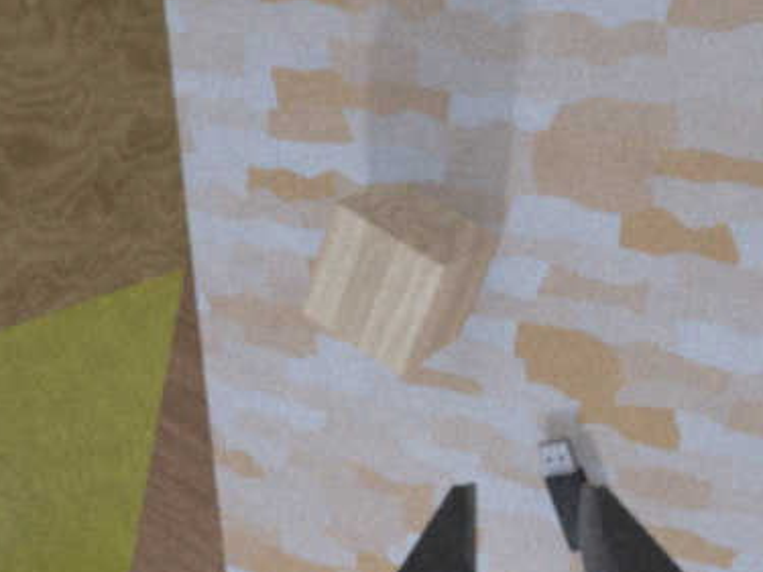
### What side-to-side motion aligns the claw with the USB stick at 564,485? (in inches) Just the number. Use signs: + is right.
0.8

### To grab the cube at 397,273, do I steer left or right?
left

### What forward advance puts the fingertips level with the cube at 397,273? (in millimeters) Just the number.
103

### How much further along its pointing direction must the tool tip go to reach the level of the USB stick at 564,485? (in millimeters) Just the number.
114

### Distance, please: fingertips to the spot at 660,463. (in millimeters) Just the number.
130

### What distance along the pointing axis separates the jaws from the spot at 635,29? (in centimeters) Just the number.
11.5

